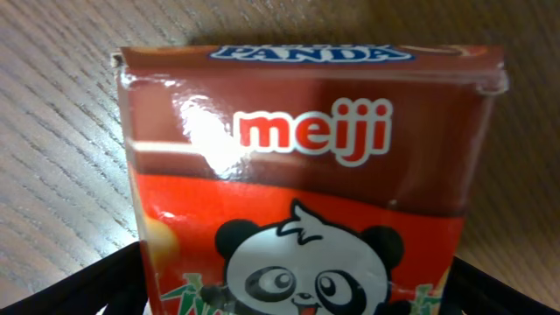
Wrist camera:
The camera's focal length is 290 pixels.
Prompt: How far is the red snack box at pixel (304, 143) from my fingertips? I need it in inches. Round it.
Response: around 2 in

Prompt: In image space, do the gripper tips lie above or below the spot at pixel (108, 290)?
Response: above

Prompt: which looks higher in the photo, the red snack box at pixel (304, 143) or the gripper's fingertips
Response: the red snack box at pixel (304, 143)

